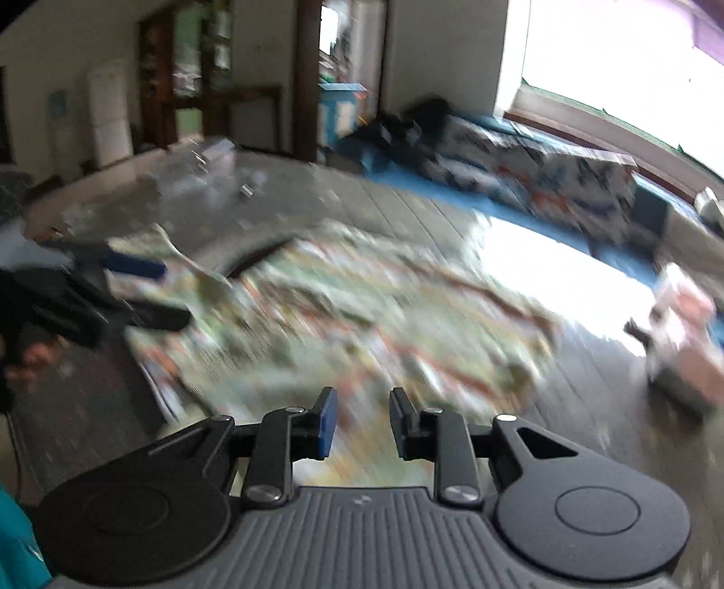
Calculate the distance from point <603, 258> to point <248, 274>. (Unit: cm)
roughly 151.9cm

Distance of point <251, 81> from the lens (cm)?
roughly 236.0cm

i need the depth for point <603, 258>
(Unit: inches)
roughly 48.6in

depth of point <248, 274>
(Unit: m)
roughly 0.366m

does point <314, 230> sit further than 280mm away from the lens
yes

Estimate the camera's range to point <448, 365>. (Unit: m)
roughly 0.286m

